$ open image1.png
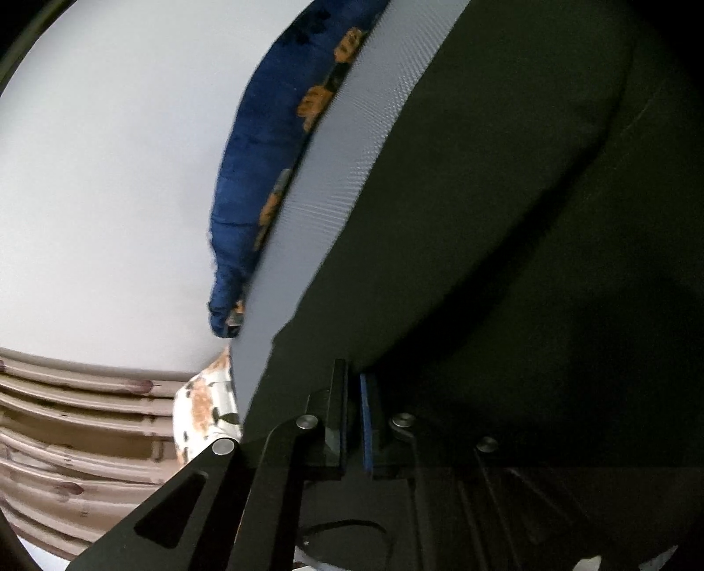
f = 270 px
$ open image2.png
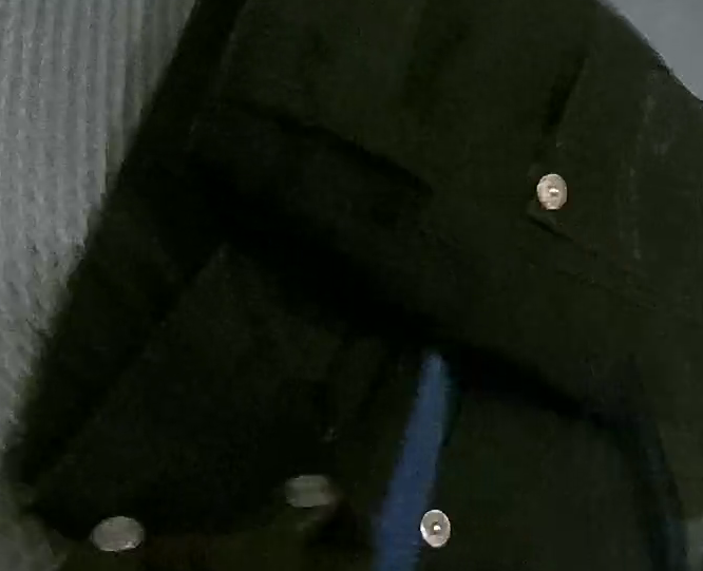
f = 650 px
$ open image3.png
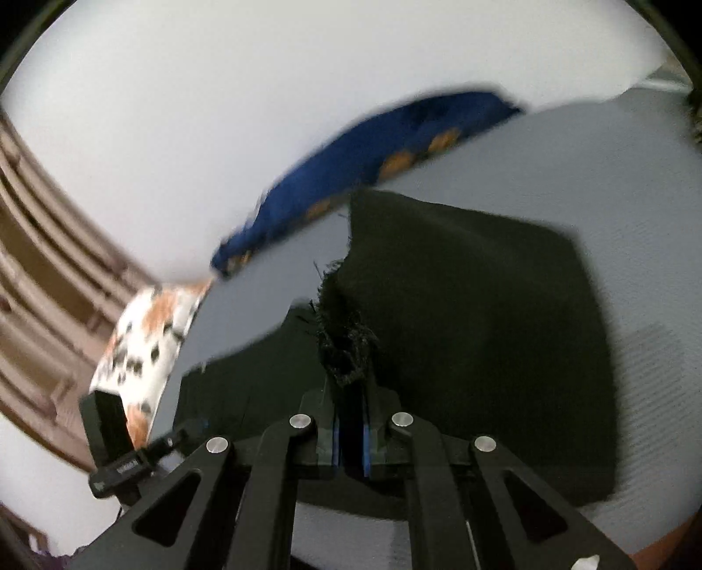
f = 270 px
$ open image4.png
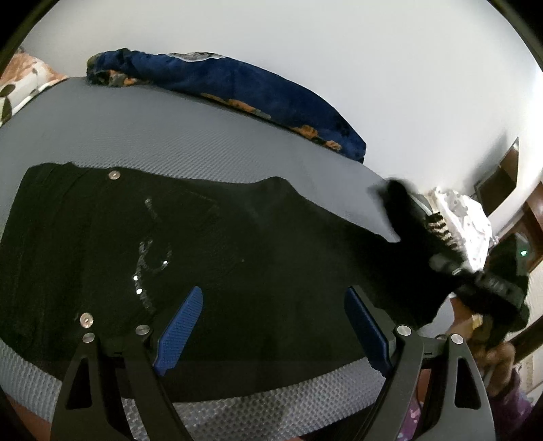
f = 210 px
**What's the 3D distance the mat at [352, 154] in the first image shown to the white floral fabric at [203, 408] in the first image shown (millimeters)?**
Approximately 800 millimetres

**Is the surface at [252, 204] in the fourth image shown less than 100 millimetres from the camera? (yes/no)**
No

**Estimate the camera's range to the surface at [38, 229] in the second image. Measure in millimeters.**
Approximately 145 millimetres

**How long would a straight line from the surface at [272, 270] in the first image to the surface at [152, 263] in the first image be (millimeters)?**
Approximately 363 millimetres

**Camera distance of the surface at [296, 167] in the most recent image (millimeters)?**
Approximately 395 millimetres

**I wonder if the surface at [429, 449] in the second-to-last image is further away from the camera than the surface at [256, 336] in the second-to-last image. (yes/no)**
No

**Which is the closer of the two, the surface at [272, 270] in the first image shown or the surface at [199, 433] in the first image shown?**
The surface at [272, 270] in the first image shown

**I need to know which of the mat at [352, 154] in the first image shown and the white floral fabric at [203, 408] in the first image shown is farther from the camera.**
The white floral fabric

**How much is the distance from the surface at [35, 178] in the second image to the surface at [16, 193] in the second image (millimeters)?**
Approximately 6 millimetres

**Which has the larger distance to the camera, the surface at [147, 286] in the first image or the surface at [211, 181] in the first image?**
The surface at [147, 286] in the first image

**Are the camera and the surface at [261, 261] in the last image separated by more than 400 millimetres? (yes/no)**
No

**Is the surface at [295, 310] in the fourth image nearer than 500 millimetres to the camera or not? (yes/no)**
Yes

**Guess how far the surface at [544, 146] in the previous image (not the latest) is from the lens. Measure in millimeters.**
Approximately 271 millimetres

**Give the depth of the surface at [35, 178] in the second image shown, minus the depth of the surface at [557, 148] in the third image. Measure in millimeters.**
-108 millimetres

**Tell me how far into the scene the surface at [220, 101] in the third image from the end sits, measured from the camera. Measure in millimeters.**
Approximately 138 millimetres

